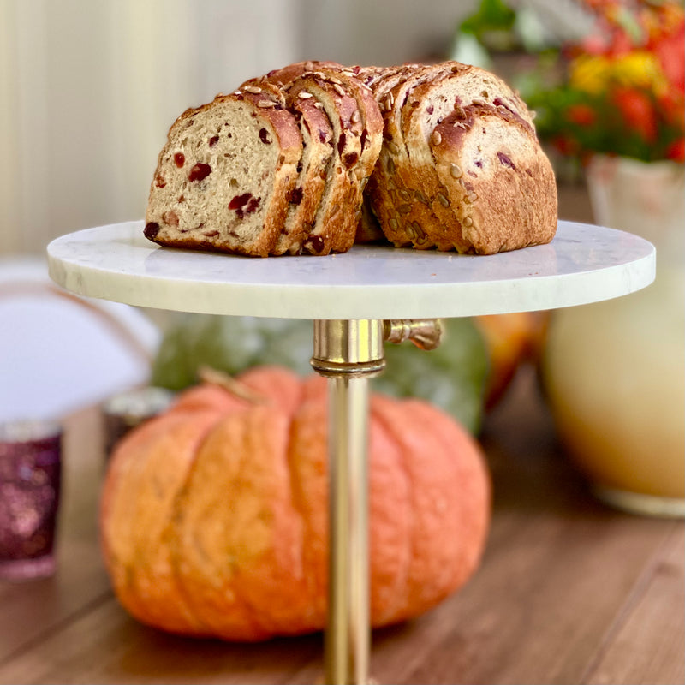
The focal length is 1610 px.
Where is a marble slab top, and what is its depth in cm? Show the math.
Pixel: (355, 276)
Edge pixels: (51, 276), (651, 276)
Span in the image = 651 - 51 = 600 px
Actual span ≈ 28.1 cm
Depth = focal length · actual span / span in the image = 1610 · 28.1 / 600 = 75.4 cm
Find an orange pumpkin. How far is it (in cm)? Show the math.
Pixel: (268, 510)
Edge pixels: (100, 521), (487, 497)
Span in the image = √((487 - 100)² + (521 - 497)²) = 388 px
Actual span ≈ 25.2 cm
Depth = focal length · actual span / span in the image = 1610 · 25.2 / 388 = 104.6 cm
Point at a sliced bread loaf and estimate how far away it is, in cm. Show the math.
Pixel: (309, 159)
Edge pixels: (299, 63), (300, 250)
Span in the image = √((300 - 299)² + (250 - 63)²) = 187 px
Actual span ≈ 9.5 cm
Depth = focal length · actual span / span in the image = 1610 · 9.5 / 187 = 81.8 cm
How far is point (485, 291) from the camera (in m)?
0.72
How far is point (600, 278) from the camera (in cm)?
75.7
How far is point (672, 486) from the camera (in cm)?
123.8
